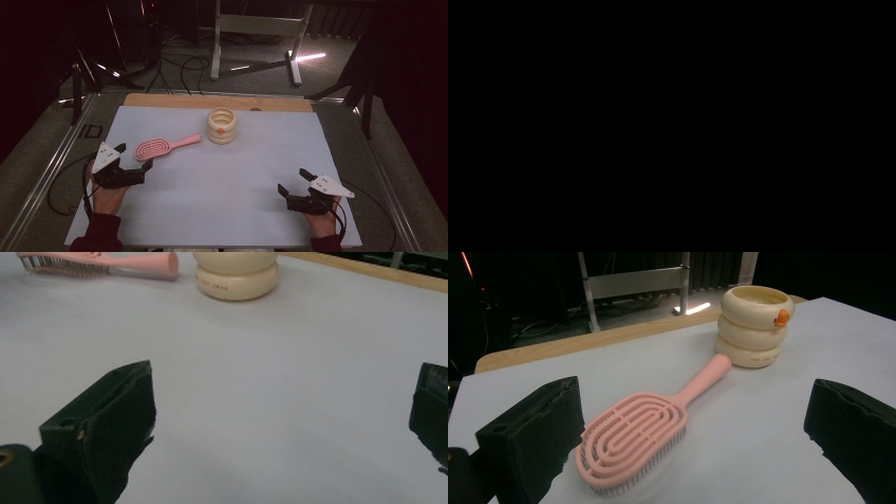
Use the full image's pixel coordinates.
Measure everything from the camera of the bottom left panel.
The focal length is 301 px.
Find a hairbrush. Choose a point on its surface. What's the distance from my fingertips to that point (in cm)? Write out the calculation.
Where the fingertips would meet: at (275, 378), depth ≈ 11.2 cm
Hairbrush: at (98, 261), depth ≈ 38.7 cm
Forward = object depth - fingertip depth = 38.7 - 11.2 = 27.5 cm
Right of the fingertips ≈ -20.8 cm
Down from the fingertips ≈ -13.6 cm
Straight-line distance = sqrt(forward^2 + right^2 + down^2) = sqrt(27.5^2 + (-20.8)^2 + (-13.6)^2) = 37.1 cm
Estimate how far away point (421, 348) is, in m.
0.274
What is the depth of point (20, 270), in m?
0.430
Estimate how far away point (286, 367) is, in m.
0.257
